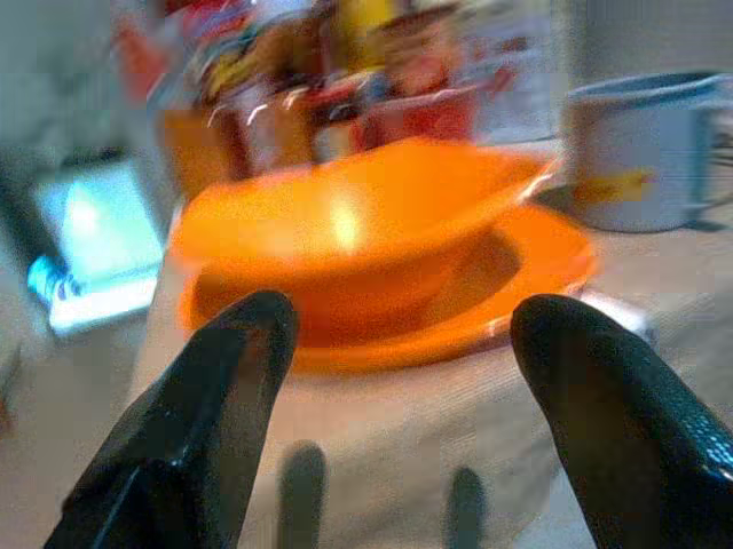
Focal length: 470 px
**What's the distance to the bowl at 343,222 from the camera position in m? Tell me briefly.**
Approximately 0.281 m.

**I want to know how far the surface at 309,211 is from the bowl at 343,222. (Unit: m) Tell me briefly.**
Somewhere around 0.021 m.

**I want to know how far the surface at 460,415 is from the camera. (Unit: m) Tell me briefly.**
0.176 m from the camera.

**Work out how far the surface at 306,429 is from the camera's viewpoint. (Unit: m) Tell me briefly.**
Approximately 0.175 m.

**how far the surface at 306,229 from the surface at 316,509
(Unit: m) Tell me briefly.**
Roughly 0.155 m in a straight line.

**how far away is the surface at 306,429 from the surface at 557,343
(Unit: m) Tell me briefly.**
Close to 0.115 m.

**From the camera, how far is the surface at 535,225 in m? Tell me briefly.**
Its depth is about 0.276 m.

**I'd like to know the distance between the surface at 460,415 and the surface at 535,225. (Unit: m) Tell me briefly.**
About 0.144 m apart.

